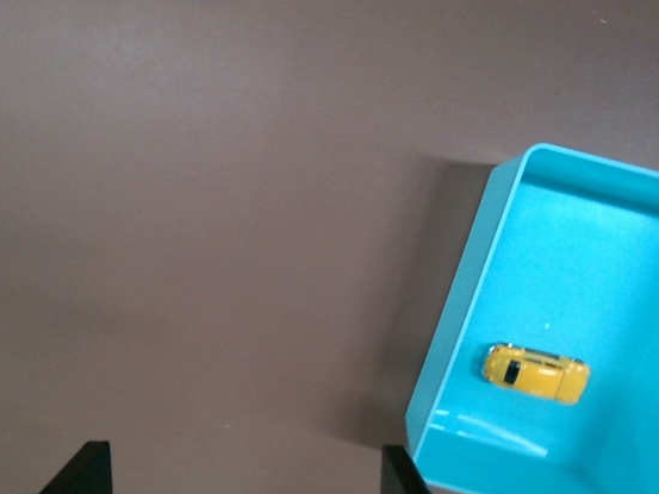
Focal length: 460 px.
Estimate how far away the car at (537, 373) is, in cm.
46.4
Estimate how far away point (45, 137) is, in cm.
51.1
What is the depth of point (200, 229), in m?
0.513
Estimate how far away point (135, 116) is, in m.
0.497
